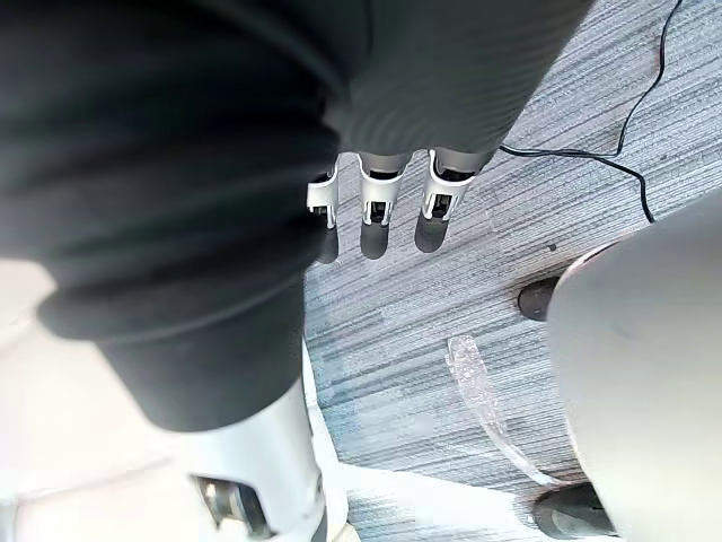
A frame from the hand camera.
Prompt: The surface at (405, 225) is how far from the camera?
Response: 62.3 cm

Prompt: How far is it from the surface at (379, 452) over to the surface at (249, 504)?
Response: 61.6 cm

Prompt: Estimate how far from the lens the surface at (249, 504) is.
Response: 7.3 cm

Prompt: Is the surface at (379, 452) or the surface at (678, 378) the nearer one?
Response: the surface at (678, 378)

Prompt: What's the additional depth of the surface at (688, 158) compared with the surface at (503, 77)?
Response: 39.4 cm

Prompt: How far is the surface at (405, 258) from me, looking through this camera?
Response: 62.1 cm

Prompt: Give an estimate of the distance between the surface at (405, 225) and the surface at (405, 258).
Response: 6.0 cm

